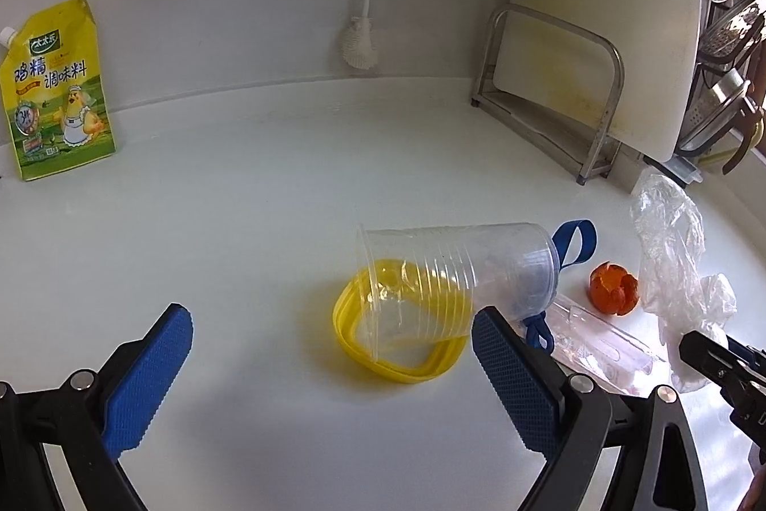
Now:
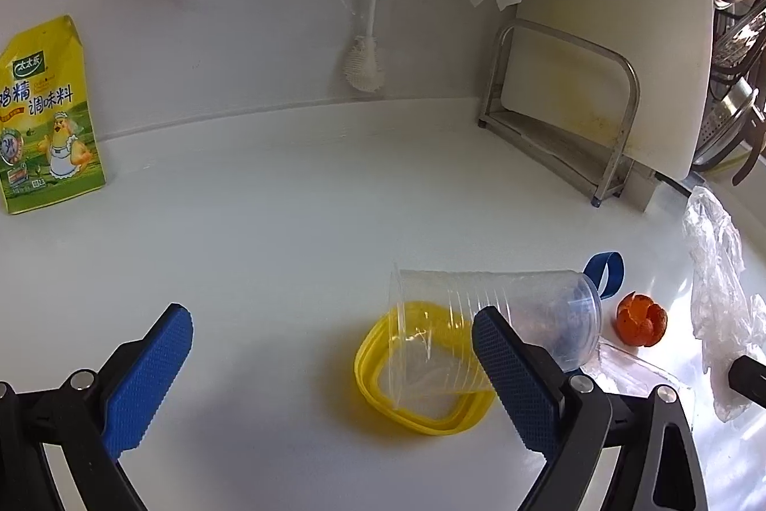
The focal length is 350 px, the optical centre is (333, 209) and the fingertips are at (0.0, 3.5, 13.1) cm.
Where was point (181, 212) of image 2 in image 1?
[185, 177]
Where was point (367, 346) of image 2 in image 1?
[344, 299]
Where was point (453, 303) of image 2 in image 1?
[419, 261]
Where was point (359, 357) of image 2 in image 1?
[336, 311]
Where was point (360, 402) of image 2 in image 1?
[340, 353]
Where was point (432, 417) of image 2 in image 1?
[409, 365]
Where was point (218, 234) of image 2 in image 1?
[218, 198]
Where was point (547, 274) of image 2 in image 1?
[505, 227]
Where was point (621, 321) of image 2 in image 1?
[593, 288]
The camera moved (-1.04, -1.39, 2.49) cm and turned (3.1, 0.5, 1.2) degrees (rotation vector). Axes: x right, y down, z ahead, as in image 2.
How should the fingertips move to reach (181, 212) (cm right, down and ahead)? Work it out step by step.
In image 1: (185, 177)
Lens distortion: too large to triangulate
Depth by eye: about 27.1 cm
Right of the camera: about -12.6 cm
Down from the camera: about 0.3 cm
From the fingertips = (right, down, depth) - fingertips = (-12.6, 0.3, 27.1) - (0.0, 3.5, 13.1) = (-12.6, -3.2, 14.0) cm
Between the fingers? no
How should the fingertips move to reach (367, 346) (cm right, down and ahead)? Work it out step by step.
In image 1: (344, 299)
Lens distortion: too large to triangulate
Depth by eye: about 17.3 cm
Right of the camera: about 1.8 cm
Down from the camera: about 7.2 cm
From the fingertips = (right, down, depth) - fingertips = (1.8, 7.2, 17.3) - (0.0, 3.5, 13.1) = (1.8, 3.7, 4.2) cm
Between the fingers? no
